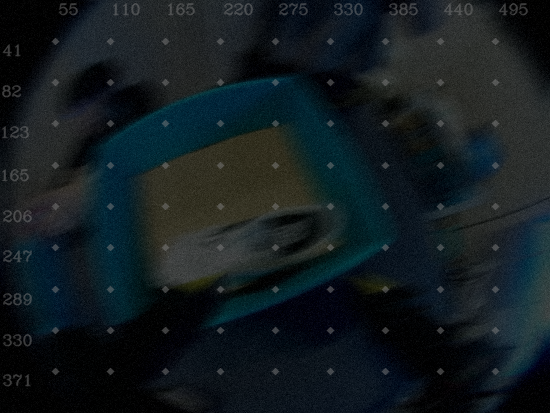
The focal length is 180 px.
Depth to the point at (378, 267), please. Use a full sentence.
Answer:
The z-distance from the camera to the point at (378, 267) is 34.1cm.
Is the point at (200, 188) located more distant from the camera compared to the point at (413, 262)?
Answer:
No
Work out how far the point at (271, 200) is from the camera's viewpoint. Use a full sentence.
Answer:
From the viewpoint of this photo, the point at (271, 200) is 33.2cm away.
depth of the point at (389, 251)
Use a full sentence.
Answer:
The camera sees the point at (389, 251) at a depth of 35.5cm.
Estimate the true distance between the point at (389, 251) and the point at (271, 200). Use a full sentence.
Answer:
From the point at (389, 251) to the point at (271, 200) it is 28.5cm.
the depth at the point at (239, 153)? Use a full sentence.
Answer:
Looking through the camera, the point at (239, 153) is about 34.1cm away.
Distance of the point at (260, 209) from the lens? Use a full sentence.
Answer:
The camera's distance to the point at (260, 209) comes out to 32.4cm.
